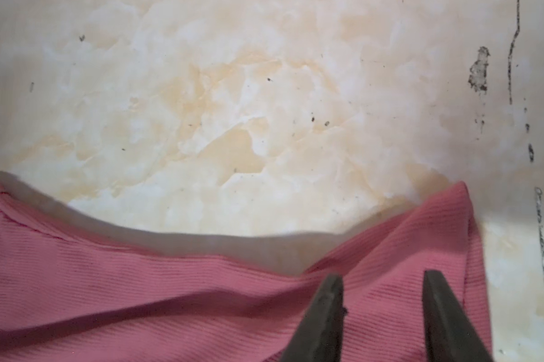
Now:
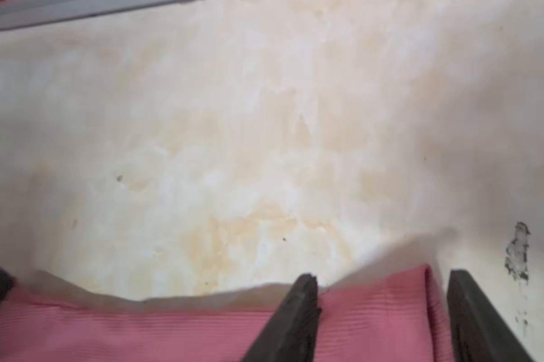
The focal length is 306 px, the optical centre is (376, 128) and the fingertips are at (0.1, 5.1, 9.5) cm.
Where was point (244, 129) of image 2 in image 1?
out of view
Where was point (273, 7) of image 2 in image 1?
out of view
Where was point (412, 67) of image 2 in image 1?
out of view
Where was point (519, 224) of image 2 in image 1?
[481, 48]
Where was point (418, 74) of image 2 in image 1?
out of view
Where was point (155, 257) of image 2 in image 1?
[131, 108]
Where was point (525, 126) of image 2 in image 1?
out of view
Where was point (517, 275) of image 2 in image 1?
[478, 87]
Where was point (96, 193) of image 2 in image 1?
[55, 55]
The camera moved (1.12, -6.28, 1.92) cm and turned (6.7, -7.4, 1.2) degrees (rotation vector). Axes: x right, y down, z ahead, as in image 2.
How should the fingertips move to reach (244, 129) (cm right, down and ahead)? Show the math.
Same point in image 1: out of view, so can't triangulate
Depth ~ 20.2 cm
Right of the camera = (x - centre x) * depth / focal length = (244 - 376) * 20.2 / 306 = -8.7 cm
Down from the camera = (y - centre y) * depth / focal length = (129 - 128) * 20.2 / 306 = 0.1 cm
From the fingertips = (right, down, depth) - fingertips = (-8.7, 0.1, 20.2) - (0.1, 5.1, 9.5) = (-8.8, -5.0, 10.7) cm
If I closed now, would that point be between the fingertips? no
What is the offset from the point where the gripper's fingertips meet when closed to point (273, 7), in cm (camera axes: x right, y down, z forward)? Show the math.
Same point in image 1: out of view, so can't triangulate
Depth ~ 22.7 cm
Right of the camera ~ -7.7 cm
Down from the camera ~ -8.4 cm
From the fingertips = (right, down, depth) - fingertips = (-7.7, -8.4, 22.7) - (0.1, 5.1, 9.5) = (-7.8, -13.5, 13.2) cm
If I closed now, would that point be between the fingertips? no
